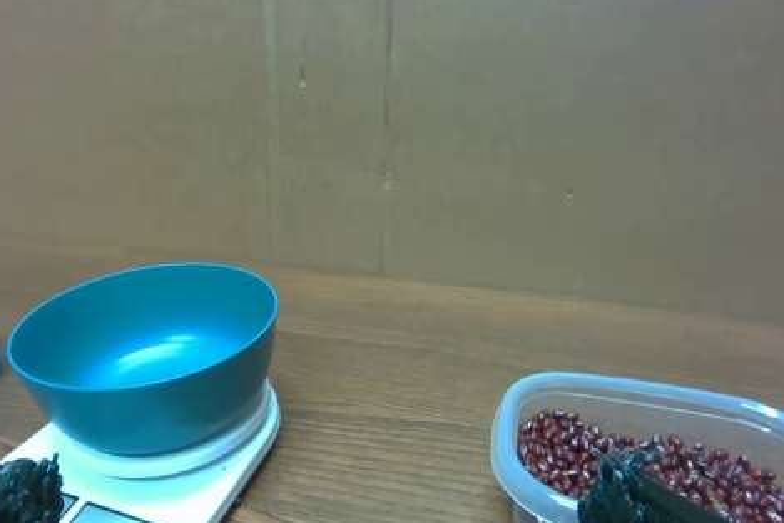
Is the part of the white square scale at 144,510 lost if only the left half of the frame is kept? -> no
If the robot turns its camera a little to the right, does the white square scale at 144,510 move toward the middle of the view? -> no
